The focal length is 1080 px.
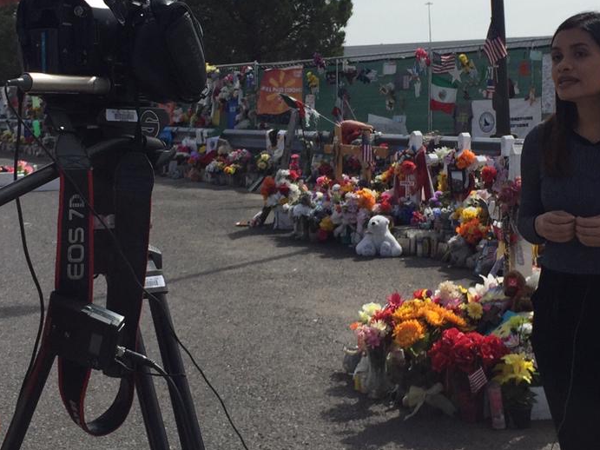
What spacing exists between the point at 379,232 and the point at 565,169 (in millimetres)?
6952

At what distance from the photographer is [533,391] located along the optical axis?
5.07 metres

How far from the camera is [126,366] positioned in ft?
5.58

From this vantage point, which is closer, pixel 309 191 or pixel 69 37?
pixel 69 37

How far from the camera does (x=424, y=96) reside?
53.6ft

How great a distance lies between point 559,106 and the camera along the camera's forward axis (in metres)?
3.31

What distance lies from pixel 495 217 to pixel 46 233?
552 centimetres

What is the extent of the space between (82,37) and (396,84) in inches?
598

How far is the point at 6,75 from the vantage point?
166ft

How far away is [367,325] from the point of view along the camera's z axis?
18.8 feet

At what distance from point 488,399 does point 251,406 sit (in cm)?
124

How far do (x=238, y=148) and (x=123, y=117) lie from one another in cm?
1701

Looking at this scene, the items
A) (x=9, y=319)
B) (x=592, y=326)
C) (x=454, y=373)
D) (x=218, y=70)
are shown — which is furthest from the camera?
(x=218, y=70)

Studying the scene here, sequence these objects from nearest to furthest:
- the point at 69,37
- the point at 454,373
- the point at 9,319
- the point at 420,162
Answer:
the point at 69,37 < the point at 454,373 < the point at 9,319 < the point at 420,162

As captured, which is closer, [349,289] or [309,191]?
[349,289]

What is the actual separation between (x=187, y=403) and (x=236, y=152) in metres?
16.0

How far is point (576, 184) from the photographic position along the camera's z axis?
3208mm

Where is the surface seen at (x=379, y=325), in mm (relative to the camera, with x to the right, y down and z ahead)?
(406, 513, 5616)

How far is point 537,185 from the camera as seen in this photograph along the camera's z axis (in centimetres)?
337

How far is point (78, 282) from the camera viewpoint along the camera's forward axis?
169 centimetres

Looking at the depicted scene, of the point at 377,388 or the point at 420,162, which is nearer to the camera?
the point at 377,388

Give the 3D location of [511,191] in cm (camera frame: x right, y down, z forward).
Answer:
(136, -22, 697)

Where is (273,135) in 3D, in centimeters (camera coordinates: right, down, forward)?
(-40, -133, 1611)
